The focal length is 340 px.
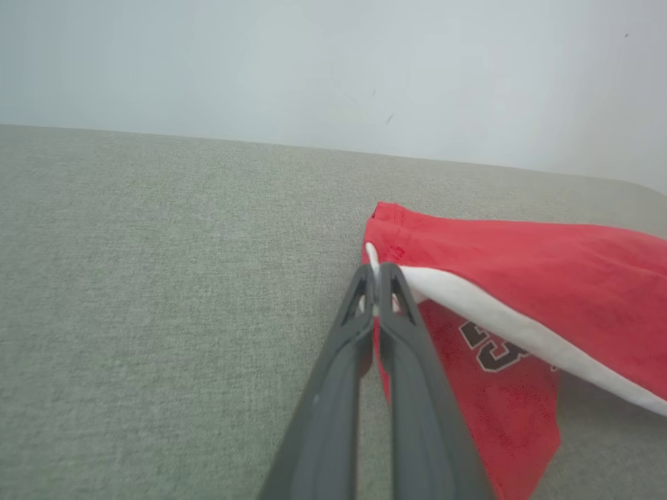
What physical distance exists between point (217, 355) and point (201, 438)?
35mm

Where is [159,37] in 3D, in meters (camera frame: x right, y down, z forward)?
(-0.226, -0.277, 0.464)

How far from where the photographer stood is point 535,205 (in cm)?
34.8

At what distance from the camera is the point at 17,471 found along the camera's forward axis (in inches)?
4.51

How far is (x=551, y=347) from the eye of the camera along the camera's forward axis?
0.417 ft

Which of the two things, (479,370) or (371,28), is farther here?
(371,28)

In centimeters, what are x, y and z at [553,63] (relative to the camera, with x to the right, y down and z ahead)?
(37.5, -32.1, 53.5)

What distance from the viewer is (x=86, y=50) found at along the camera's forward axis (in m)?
0.456

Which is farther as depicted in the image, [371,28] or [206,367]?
[371,28]

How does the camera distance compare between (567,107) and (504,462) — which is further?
(567,107)

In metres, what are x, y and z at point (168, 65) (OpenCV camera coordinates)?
(-0.223, -0.250, 0.483)

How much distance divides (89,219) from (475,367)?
238 millimetres

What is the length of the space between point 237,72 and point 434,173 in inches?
12.81

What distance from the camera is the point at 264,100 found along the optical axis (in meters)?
0.526

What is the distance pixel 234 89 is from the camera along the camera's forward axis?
0.512m

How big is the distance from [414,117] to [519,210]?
30.6 centimetres

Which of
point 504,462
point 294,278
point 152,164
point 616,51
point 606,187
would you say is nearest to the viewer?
point 504,462

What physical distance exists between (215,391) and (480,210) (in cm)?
26.9

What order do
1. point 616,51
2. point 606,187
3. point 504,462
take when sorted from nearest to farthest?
point 504,462 → point 606,187 → point 616,51

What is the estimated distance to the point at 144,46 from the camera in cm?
46.6

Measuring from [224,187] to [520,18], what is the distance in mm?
536

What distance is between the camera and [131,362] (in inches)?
5.82

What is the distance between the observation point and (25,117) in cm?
48.5
